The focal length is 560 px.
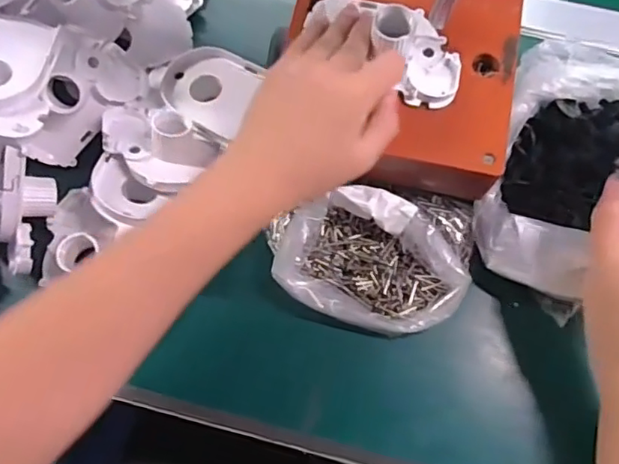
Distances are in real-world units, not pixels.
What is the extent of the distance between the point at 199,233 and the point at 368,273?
131mm

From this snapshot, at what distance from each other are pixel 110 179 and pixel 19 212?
0.194 feet

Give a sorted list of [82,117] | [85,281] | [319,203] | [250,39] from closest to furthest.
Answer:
[85,281]
[319,203]
[82,117]
[250,39]

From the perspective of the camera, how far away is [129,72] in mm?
397

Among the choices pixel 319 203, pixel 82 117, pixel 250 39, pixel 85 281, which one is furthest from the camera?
pixel 250 39

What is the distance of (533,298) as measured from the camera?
37.6 centimetres

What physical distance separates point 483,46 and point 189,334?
266mm

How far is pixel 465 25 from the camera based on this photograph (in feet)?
1.23

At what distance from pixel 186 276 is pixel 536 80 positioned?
0.28 meters

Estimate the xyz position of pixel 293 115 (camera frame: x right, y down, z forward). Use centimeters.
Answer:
(-0.8, -6.1, 29.6)

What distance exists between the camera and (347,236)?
39.6 cm

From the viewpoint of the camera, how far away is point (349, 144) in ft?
1.04

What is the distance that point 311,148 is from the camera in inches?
12.07

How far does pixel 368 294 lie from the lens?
38.3 centimetres

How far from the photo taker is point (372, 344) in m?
0.38

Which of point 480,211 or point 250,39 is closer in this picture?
point 480,211

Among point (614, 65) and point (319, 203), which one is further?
point (614, 65)

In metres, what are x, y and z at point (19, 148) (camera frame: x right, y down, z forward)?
(-0.176, -0.051, 0.342)

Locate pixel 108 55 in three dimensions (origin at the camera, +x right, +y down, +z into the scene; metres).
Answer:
(-0.139, -0.122, 0.389)

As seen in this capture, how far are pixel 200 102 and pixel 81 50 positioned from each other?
86mm

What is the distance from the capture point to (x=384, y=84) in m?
0.32

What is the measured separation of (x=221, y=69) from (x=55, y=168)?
0.14 m
